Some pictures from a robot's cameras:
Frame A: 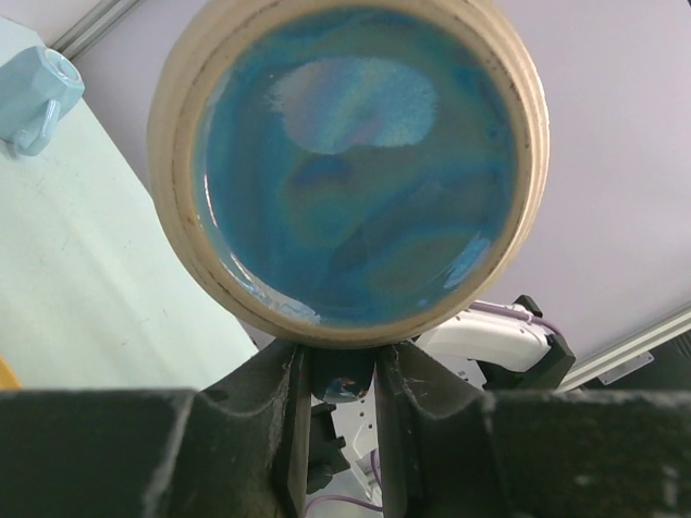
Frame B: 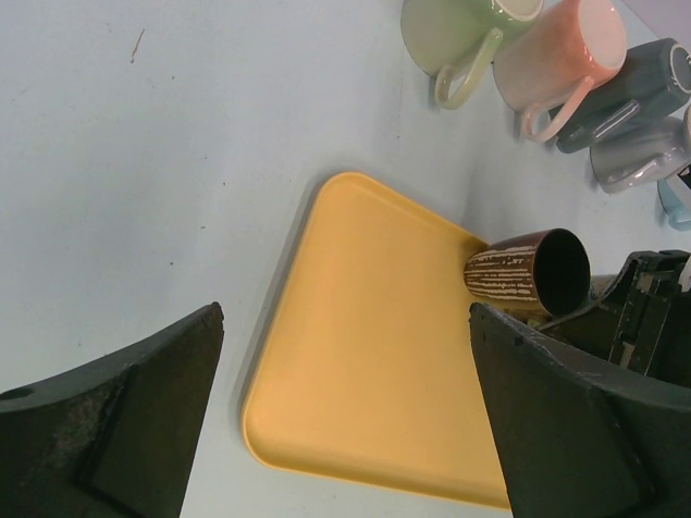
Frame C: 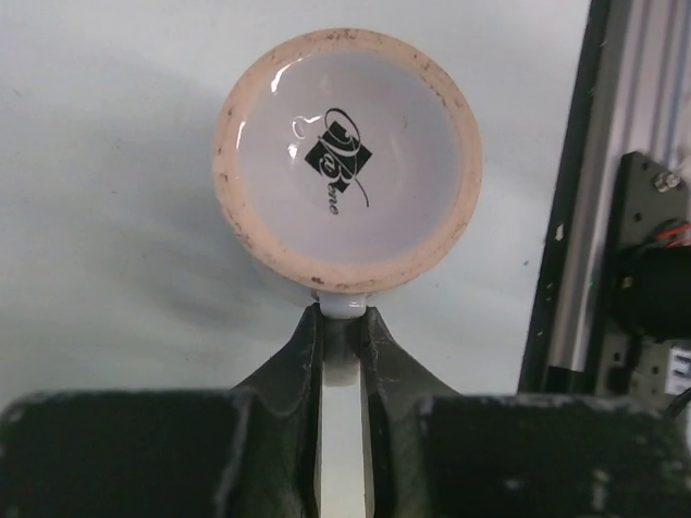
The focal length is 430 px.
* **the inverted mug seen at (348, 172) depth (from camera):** 106 millimeters
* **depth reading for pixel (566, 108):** 292 millimeters
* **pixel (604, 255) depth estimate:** 292 millimeters
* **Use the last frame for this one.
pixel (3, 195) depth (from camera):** 171 millimeters
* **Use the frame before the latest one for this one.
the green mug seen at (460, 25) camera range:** 334 millimeters
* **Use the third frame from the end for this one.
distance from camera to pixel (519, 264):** 785 millimeters
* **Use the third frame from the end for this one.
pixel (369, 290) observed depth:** 98 millimeters
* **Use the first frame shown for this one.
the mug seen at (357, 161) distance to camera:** 94 millimeters
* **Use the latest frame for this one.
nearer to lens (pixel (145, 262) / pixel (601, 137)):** pixel (145, 262)
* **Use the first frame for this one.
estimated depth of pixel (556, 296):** 789 millimeters
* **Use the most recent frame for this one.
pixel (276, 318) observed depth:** 207 millimeters
